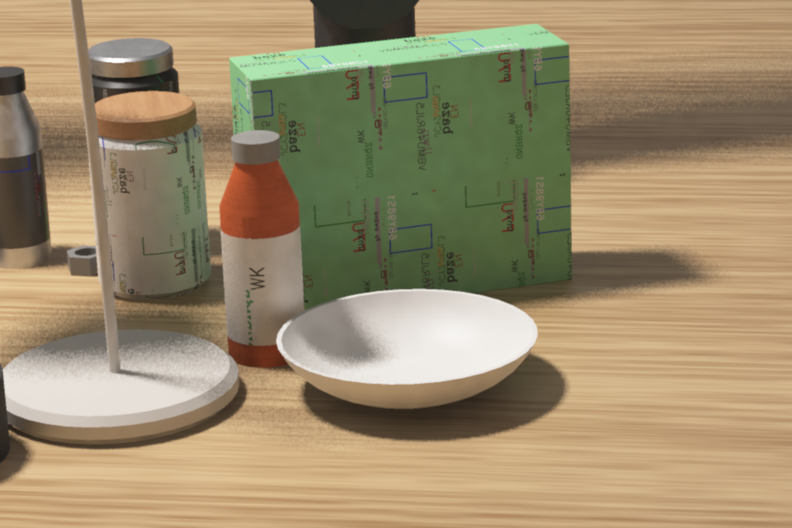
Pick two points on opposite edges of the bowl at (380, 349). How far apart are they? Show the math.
True size ≈ 15.2 cm
Edge pixels: (279, 349), (530, 349)
Size in the image = 530 - 279 = 251 px
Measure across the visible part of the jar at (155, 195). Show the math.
True size ≈ 14.2 cm
Edge pixels: (145, 91), (166, 297)
Size in the image = √((166 - 145)² + (297 - 91)²) = 207 px
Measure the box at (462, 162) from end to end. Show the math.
True size ≈ 19.4 cm
Edge pixels: (289, 182), (570, 151)
Size in the image = √((570 - 289)² + (182 - 151)²) = 283 px
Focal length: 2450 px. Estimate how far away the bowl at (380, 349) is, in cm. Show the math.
Depth = focal length · true size / size in the image = 2450 · 15.2 / 251 = 148.4 cm
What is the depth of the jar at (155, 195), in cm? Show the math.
Depth = focal length · true size / size in the image = 2450 · 14.2 / 207 = 168.1 cm
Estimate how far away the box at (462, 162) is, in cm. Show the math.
Depth = focal length · true size / size in the image = 2450 · 19.4 / 283 = 168.0 cm
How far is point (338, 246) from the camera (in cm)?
161.1
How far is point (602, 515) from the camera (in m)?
1.320
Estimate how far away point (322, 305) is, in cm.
154.4
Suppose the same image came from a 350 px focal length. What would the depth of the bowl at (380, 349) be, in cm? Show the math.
Depth = focal length · true size / size in the image = 350 · 15.2 / 251 = 21.2 cm
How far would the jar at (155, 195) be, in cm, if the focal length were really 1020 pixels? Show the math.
Depth = focal length · true size / size in the image = 1020 · 14.2 / 207 = 70.0 cm
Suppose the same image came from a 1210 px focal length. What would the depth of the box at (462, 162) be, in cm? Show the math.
Depth = focal length · true size / size in the image = 1210 · 19.4 / 283 = 82.9 cm
